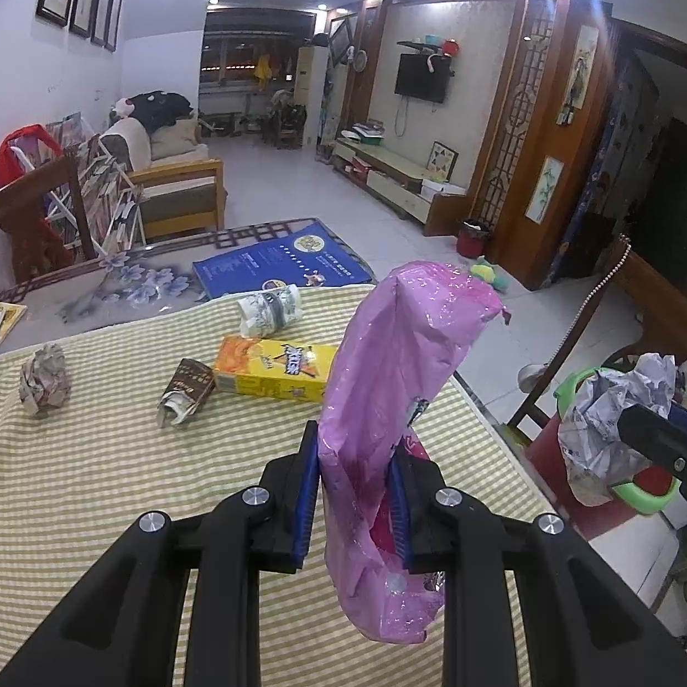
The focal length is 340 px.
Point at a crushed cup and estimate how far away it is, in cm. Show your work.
Pixel: (269, 310)
Opposite edges: (240, 318), (301, 306)
Span in the image = sqrt((301 - 240)^2 + (318 - 306)^2) = 62 px
True span: about 8.0 cm
Depth = focal length * true span / span in the image = 340 * 8.0 / 62 = 43.9 cm
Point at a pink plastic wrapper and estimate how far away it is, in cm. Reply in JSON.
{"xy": [396, 365], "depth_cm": 9.4}
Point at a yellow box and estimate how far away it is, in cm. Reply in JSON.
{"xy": [274, 368], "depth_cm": 35.2}
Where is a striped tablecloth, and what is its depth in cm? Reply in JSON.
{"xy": [103, 475], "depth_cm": 25.9}
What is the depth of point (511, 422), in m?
0.798
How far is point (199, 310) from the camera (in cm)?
44.5
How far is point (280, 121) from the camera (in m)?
3.900
